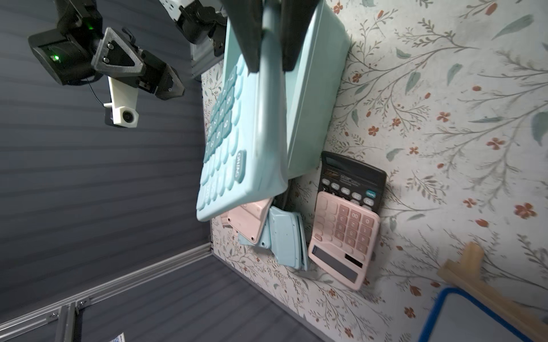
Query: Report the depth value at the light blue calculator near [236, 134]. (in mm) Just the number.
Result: 115
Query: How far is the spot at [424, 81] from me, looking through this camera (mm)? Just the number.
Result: 281
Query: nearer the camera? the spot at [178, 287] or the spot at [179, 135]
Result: spot at [178, 287]
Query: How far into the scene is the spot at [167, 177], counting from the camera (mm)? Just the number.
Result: 776
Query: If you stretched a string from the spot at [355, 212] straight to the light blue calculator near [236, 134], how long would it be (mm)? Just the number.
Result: 292
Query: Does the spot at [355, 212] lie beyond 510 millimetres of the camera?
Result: no
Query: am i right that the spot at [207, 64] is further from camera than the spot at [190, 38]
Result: yes
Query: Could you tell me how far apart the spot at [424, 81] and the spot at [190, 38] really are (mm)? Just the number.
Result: 562
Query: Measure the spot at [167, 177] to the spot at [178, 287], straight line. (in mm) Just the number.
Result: 387
